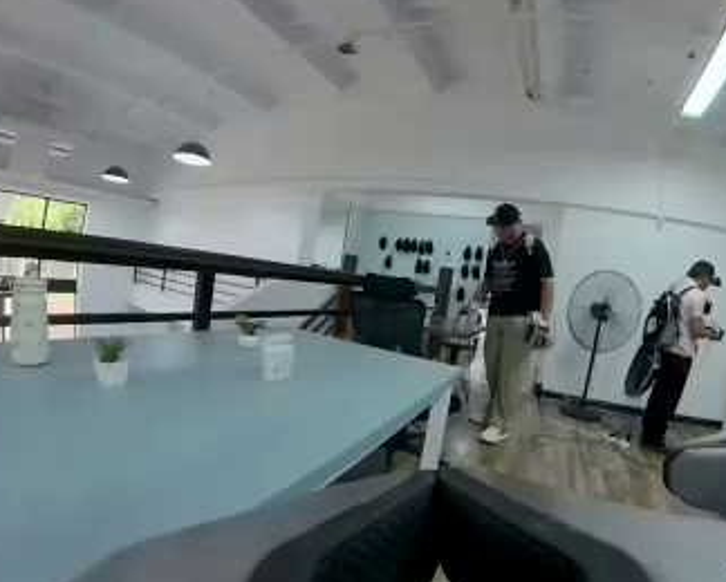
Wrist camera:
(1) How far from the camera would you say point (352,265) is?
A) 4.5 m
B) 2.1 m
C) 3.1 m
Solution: A)
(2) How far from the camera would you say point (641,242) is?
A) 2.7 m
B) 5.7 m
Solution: A)
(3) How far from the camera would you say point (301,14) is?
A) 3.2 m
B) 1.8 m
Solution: A)
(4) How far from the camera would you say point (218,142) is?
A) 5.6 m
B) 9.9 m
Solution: A)
